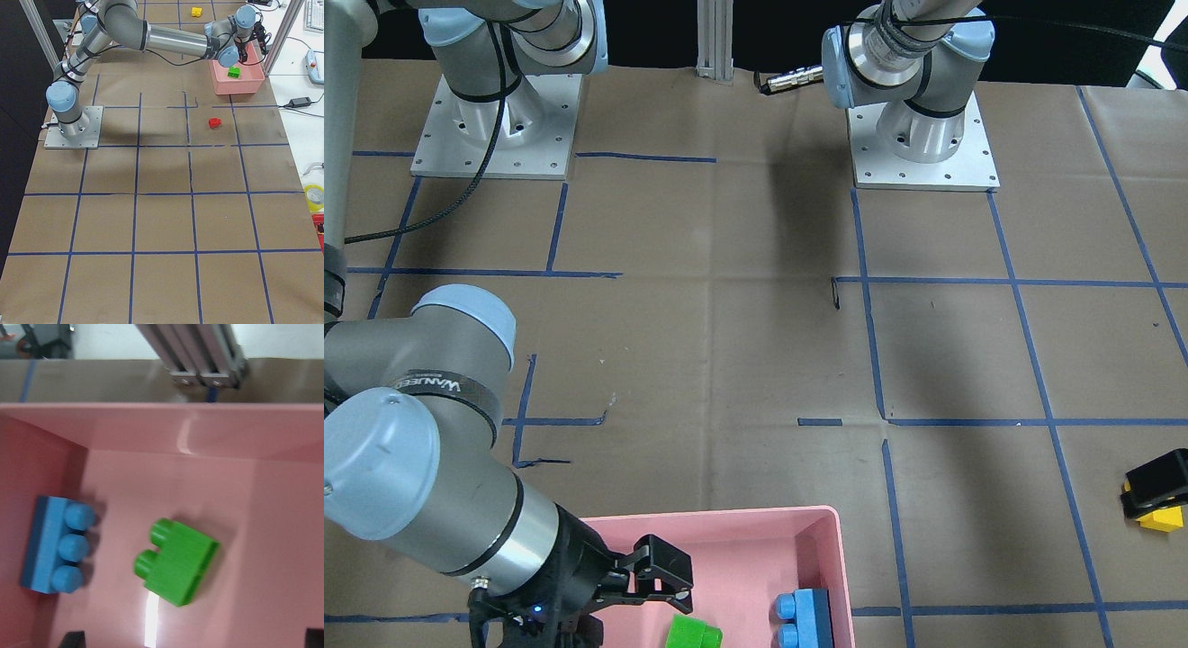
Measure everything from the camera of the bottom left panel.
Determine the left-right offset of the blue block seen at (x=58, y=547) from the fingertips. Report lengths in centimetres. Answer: Estimate: 11.9 cm left.
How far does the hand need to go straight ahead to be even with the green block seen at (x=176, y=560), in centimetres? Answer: Around 14.3 cm to go.
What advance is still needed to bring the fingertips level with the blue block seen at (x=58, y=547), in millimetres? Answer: Looks like 195 mm.
